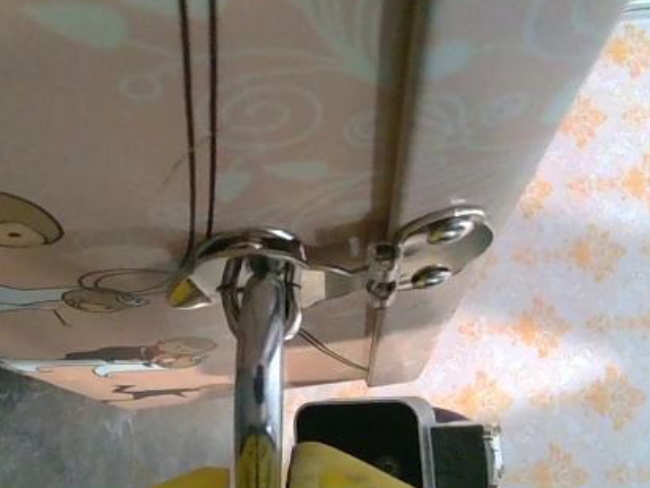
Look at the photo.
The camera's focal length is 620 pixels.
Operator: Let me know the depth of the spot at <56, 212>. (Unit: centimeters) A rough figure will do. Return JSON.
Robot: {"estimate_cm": 6}
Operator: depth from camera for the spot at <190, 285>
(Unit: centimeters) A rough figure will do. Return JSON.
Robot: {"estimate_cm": 8}
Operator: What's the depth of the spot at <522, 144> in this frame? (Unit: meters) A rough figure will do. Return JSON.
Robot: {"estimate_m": 0.06}
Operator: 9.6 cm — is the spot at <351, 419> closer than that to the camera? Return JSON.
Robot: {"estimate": false}
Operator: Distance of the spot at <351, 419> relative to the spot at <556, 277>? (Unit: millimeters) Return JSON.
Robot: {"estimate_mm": 508}
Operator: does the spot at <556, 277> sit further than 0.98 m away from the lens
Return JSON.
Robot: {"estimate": false}
